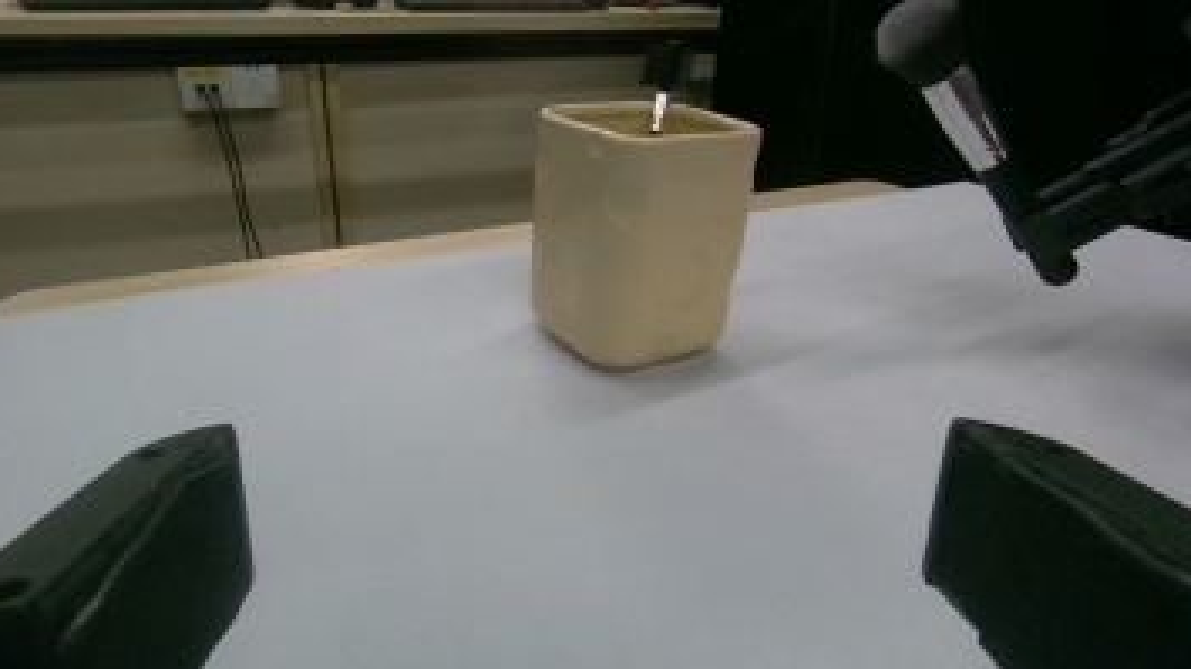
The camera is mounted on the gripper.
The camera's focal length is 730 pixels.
From the image, the width of the cup seen at (640, 230) is estimated at 10cm.
The held brush seen at (960, 112) sits 34cm from the camera.
